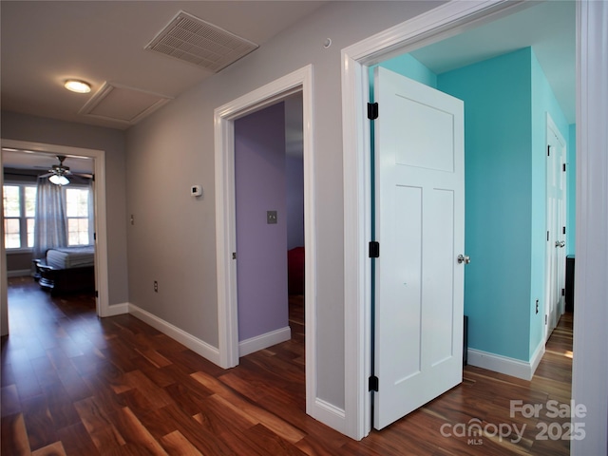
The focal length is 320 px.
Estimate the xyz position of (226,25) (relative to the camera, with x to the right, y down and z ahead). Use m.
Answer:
(-0.49, -1.28, 2.05)

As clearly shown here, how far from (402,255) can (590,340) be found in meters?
0.94

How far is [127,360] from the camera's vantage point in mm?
2910

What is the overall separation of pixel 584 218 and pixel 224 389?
2346mm

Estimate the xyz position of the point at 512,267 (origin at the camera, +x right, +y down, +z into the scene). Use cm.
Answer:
(164, 31, 254)

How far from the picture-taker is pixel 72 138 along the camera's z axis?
4.04m

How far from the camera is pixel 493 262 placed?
263 centimetres

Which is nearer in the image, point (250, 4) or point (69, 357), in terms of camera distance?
point (250, 4)

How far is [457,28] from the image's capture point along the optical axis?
1.44 metres

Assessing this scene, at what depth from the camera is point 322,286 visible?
1.95 m

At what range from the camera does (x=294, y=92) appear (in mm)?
2102

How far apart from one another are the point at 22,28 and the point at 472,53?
123 inches

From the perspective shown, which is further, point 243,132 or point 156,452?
point 243,132

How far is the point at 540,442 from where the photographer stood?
5.77ft

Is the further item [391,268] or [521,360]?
[521,360]

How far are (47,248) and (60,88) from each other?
6222mm

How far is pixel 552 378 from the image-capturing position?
8.00 ft

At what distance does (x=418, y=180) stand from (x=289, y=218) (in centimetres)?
504

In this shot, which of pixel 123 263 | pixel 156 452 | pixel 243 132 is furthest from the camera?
pixel 123 263

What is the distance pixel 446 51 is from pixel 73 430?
11.8 feet

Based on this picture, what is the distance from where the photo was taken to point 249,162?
9.86ft

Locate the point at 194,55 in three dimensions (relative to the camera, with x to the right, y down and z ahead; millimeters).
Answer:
(-819, -1287, 2414)

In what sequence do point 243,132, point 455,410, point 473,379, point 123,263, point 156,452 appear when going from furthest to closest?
point 123,263 → point 243,132 → point 473,379 → point 455,410 → point 156,452
